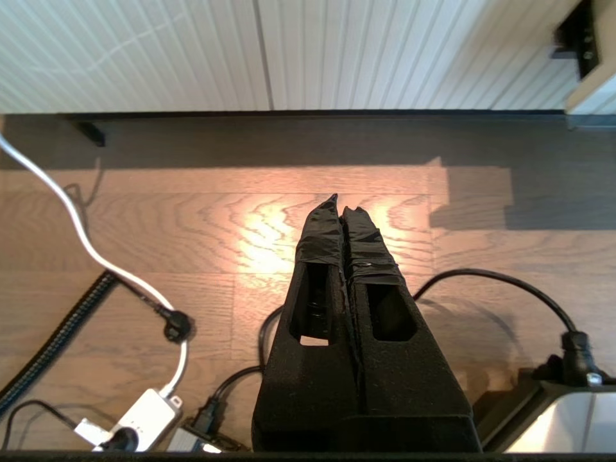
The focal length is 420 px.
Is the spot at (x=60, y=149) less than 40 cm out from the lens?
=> no
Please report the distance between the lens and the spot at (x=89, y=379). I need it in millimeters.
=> about 613 mm
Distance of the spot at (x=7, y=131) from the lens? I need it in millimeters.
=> about 696 mm
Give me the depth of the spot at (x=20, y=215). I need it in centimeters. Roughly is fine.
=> about 67 cm
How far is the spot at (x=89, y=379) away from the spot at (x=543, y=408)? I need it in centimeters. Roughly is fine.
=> about 59 cm
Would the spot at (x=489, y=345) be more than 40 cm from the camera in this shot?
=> yes
